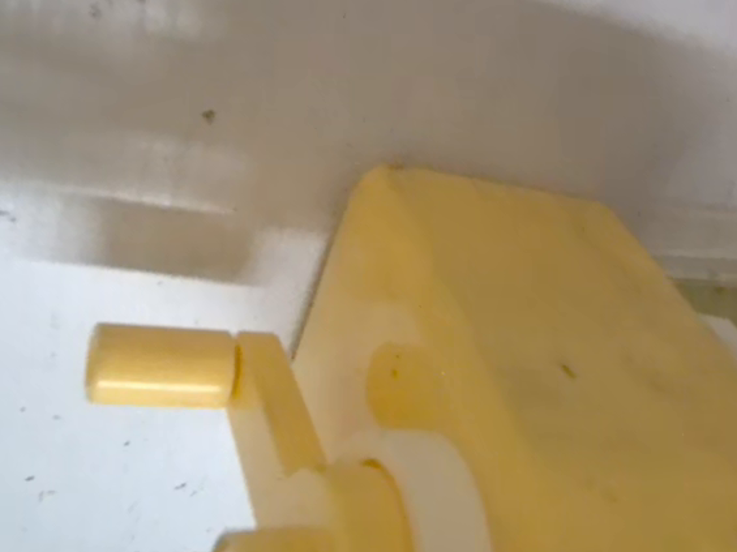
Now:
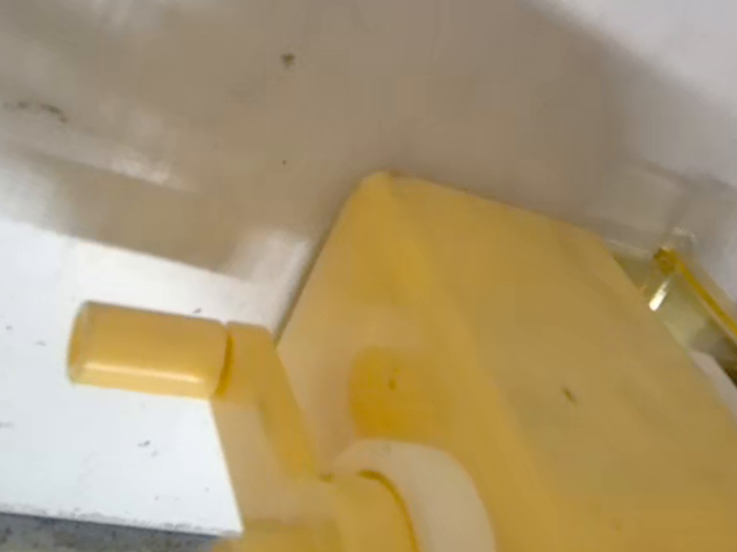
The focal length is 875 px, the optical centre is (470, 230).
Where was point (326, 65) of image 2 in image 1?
[251, 110]
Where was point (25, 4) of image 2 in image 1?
out of view
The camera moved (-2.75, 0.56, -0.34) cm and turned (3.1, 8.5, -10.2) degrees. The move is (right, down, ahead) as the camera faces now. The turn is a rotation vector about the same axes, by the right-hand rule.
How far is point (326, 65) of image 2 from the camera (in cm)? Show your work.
Match in image 1: (251, 110)
Lens distortion: small, but non-square pixels can throw off triangulation
Estimated depth ≈ 12.9 cm
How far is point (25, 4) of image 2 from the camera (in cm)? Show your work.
Match in image 1: out of view, so can't triangulate
Estimated depth ≈ 10.9 cm
